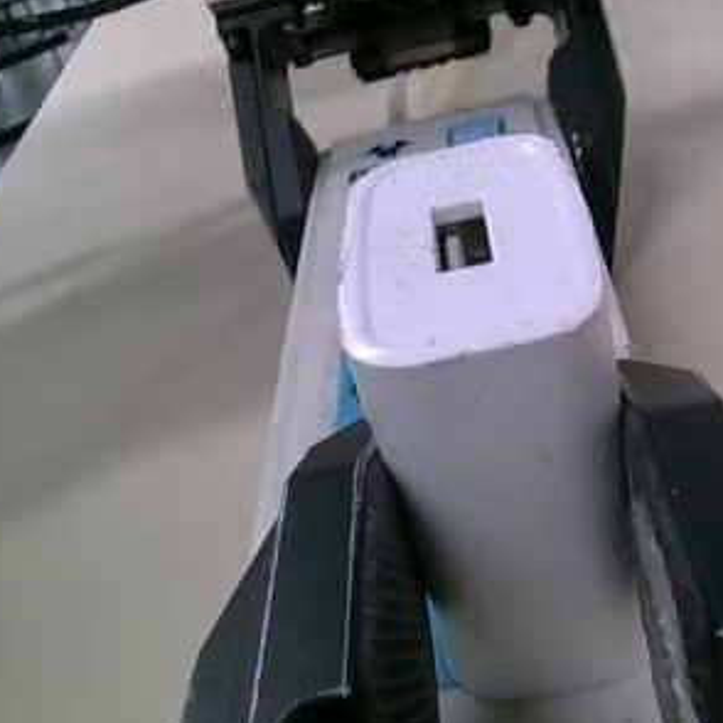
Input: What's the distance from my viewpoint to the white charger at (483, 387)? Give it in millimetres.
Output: 79 mm.
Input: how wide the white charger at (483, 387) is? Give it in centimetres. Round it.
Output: 2 cm.
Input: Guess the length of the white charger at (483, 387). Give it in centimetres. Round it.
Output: 6 cm.
